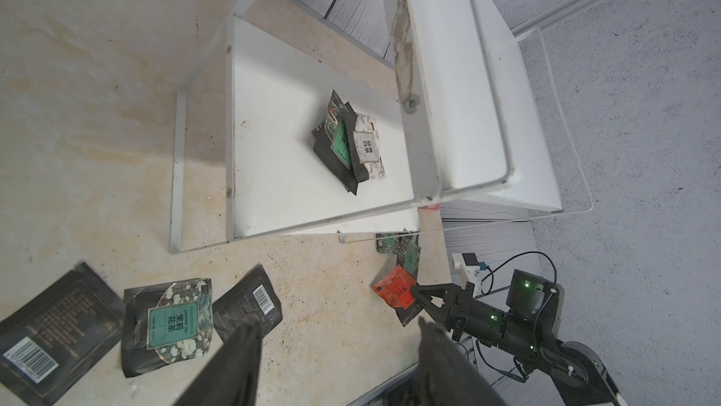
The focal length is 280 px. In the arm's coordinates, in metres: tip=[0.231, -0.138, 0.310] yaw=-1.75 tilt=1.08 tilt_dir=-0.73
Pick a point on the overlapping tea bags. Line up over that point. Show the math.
Overlapping tea bags: pixel (347, 142)
Spot straight below the gripper: (132, 305)
Gap right in the picture ≈ 0.140 m
Gap up in the picture ≈ 0.158 m
Picture right, in the arm's axes = (cos(yaw), sin(yaw)) = (cos(-1.75), sin(-1.75)) = (-0.178, -0.984)
Picture up, in the arm's axes = (-sin(yaw), cos(yaw)) = (0.984, -0.178)
Move = gap right · picture right + gap up · picture up = 0.140 · (-0.178, -0.984) + 0.158 · (0.984, -0.178) = (0.131, -0.166) m
New position = tip + move = (0.231, -0.138) + (0.131, -0.166) = (0.362, -0.304) m
Length of the move = √(0.131² + (-0.166)²) = 0.211 m
Lined up before moving (within 0.02 m)? 0.211 ≥ 0.02, so no
